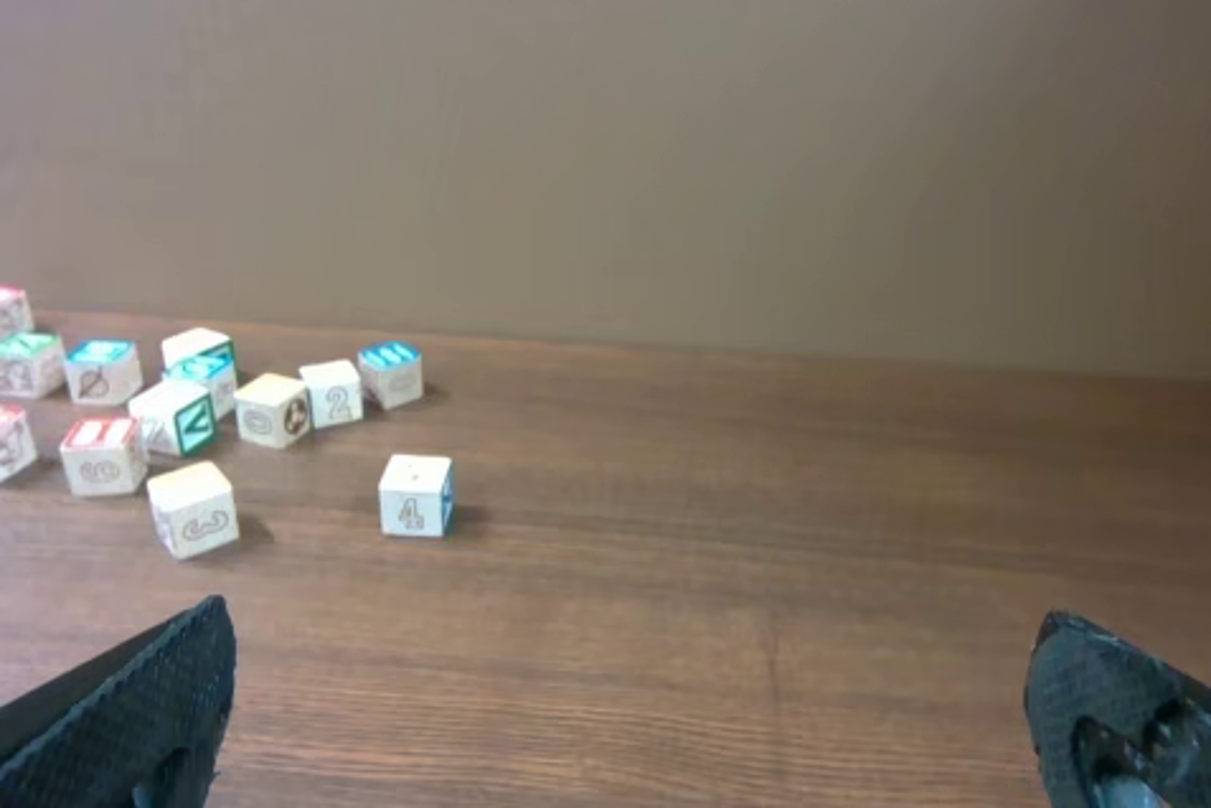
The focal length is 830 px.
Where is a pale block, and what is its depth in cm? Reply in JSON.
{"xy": [100, 451], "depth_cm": 41.4}
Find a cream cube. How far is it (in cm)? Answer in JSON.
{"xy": [191, 494], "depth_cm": 38.2}
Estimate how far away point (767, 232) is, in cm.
60.5
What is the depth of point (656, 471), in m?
0.481
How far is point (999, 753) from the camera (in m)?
0.315
